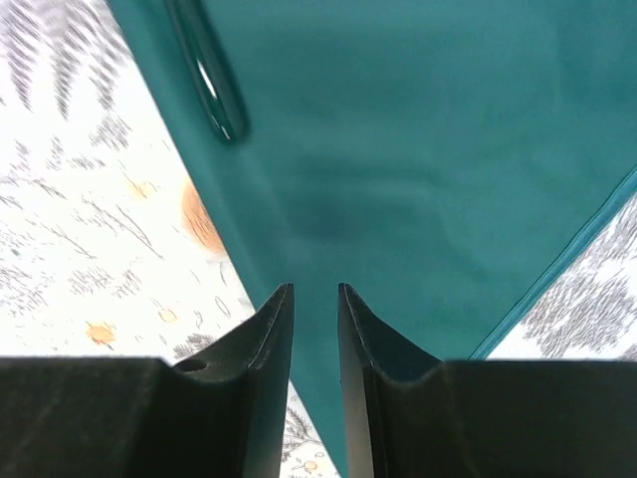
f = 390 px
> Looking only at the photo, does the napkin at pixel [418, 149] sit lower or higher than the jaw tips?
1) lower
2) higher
2
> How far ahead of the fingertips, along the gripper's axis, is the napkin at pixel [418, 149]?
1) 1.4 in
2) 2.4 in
2
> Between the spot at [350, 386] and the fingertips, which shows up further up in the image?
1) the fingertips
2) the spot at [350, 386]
1
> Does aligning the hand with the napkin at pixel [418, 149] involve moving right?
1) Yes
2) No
1
